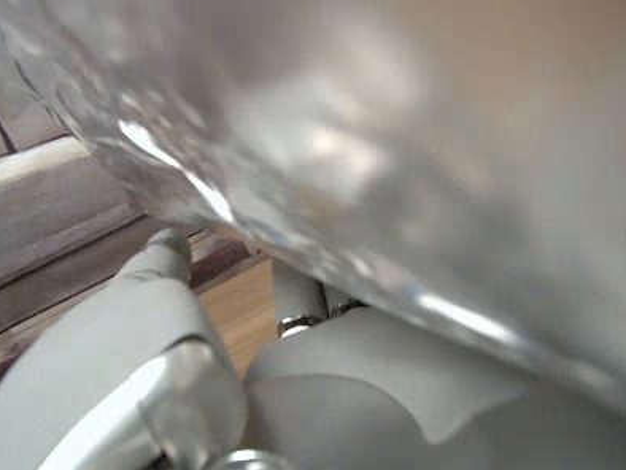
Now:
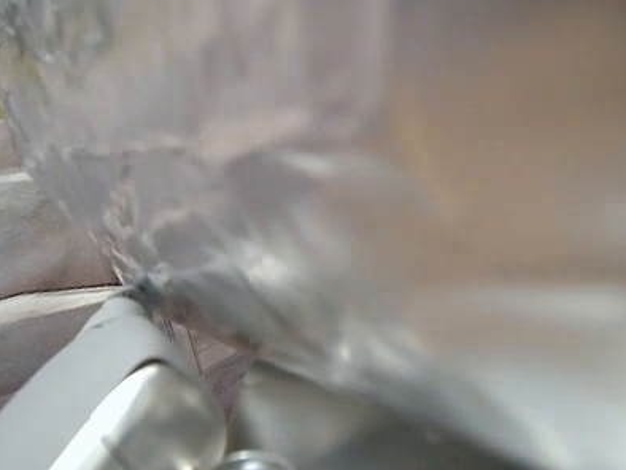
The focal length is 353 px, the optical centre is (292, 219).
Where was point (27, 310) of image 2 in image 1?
[74, 151]
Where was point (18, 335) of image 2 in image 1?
[72, 174]
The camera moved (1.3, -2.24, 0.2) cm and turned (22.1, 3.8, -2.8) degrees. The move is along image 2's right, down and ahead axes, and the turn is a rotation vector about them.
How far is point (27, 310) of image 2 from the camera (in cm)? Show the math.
In image 1: (74, 151)
Lens distortion: small, but non-square pixels can throw off triangulation
Estimated depth ≈ 40.6 cm
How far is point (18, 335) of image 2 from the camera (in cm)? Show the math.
In image 1: (72, 174)
Lens distortion: small, but non-square pixels can throw off triangulation
Estimated depth ≈ 39.1 cm
